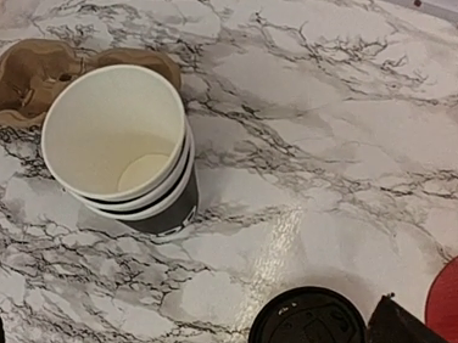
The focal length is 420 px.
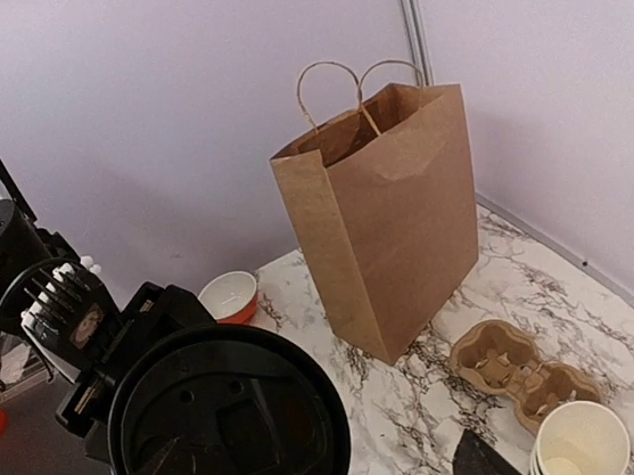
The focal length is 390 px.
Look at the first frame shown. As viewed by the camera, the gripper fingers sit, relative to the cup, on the right.
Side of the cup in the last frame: right.
